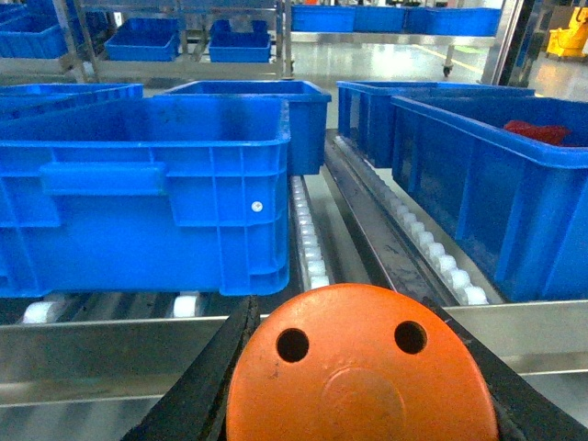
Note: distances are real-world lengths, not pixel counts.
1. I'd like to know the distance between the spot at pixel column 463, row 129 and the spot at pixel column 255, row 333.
About 47.4 cm.
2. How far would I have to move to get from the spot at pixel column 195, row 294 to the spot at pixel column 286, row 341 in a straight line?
About 35.5 cm.
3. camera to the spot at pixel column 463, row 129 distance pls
About 46.3 cm.
